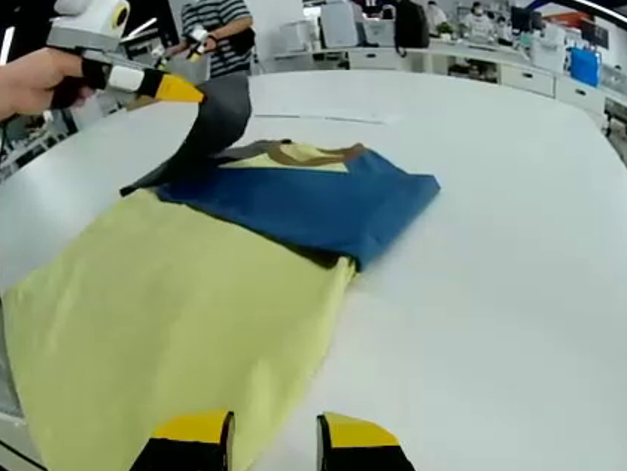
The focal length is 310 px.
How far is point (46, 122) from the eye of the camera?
3.77 metres

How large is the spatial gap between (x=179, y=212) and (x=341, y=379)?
0.815 ft

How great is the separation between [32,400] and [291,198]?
0.29 metres

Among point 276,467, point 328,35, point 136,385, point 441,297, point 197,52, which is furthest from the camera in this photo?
point 328,35

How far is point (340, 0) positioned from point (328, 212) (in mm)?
2532

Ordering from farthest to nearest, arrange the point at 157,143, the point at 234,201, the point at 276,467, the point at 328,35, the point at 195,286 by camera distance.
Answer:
the point at 328,35 → the point at 157,143 → the point at 234,201 → the point at 195,286 → the point at 276,467

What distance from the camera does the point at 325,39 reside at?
7.441 feet

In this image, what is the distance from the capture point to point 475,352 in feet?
0.51

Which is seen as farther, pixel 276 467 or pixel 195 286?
pixel 195 286

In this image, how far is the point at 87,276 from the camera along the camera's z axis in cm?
25.0

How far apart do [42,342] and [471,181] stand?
444 mm

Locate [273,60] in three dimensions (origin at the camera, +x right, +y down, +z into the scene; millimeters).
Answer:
(-319, -1656, 2634)

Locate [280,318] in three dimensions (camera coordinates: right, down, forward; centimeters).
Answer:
(-1.9, 5.1, 18.8)

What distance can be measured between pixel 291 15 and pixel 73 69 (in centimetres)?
338.0

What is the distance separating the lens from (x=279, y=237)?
25.1cm

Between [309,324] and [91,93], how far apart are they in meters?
0.30

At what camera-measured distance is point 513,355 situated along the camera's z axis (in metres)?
0.15

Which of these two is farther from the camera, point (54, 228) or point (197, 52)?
point (197, 52)

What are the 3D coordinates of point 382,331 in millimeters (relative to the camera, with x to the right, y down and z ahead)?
(41, 55, 177)

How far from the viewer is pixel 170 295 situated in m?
0.22

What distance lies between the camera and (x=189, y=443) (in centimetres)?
6.8

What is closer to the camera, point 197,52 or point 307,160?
point 307,160

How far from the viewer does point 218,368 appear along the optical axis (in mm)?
163
